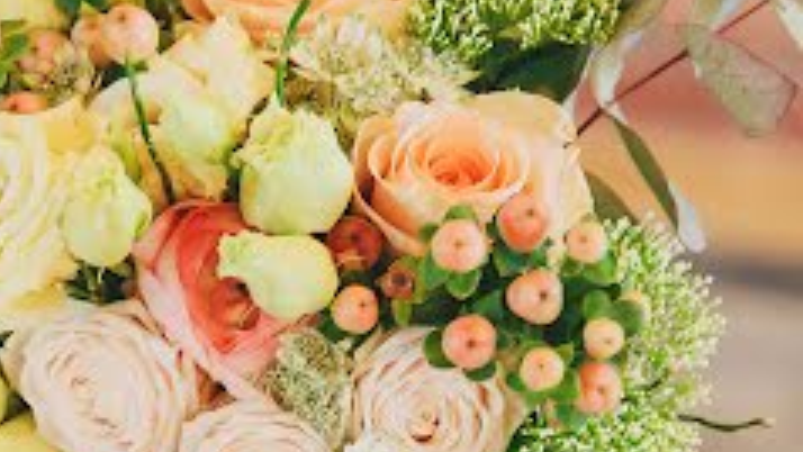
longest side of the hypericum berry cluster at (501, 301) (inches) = 2.6
